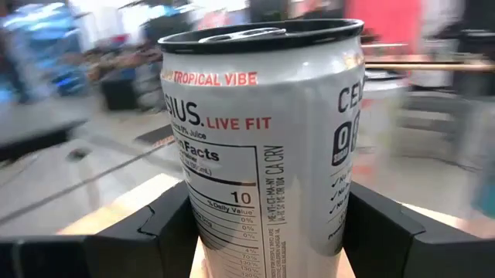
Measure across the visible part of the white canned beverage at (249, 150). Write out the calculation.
True size ≈ 4.6 cm
Opposite edges: (179, 153), (354, 147)
Apparent size = √((354 - 179)² + (153 - 147)²) = 175 px
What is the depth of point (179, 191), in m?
0.086
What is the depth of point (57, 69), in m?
4.193
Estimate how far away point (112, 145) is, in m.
3.075
